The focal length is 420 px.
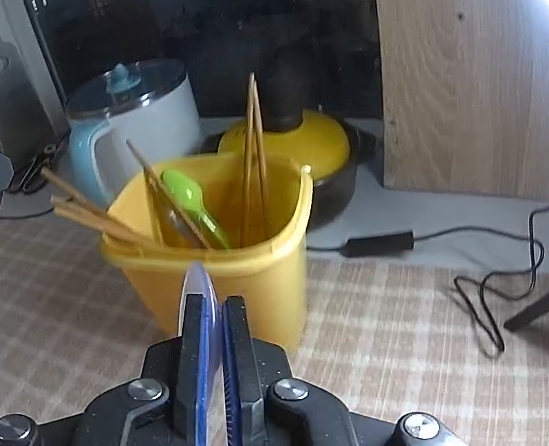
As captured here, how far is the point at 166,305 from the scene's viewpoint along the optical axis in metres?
0.301

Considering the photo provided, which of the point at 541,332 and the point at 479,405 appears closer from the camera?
the point at 479,405

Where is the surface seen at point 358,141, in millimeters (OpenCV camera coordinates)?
(93, -87, 450)

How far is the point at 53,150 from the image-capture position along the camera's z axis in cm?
68.8

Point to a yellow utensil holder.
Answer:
[238, 285]

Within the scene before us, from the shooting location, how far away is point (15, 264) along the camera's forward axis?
480 mm

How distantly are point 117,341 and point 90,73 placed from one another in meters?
0.523

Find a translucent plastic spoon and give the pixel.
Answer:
[199,277]

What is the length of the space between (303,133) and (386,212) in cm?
13.4

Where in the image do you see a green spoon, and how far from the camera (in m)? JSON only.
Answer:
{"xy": [193, 201], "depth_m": 0.345}

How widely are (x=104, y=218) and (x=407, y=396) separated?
26.8cm

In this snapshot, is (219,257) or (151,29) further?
(151,29)

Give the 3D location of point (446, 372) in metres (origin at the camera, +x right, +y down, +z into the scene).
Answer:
(0.144, 0.122, 0.313)

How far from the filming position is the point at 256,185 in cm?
33.7

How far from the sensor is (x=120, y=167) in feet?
1.580

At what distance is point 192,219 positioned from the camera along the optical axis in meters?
0.347

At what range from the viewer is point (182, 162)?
1.119ft

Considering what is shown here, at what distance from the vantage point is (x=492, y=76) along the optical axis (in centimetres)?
39.3

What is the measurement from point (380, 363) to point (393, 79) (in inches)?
11.45

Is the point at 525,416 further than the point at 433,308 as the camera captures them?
No
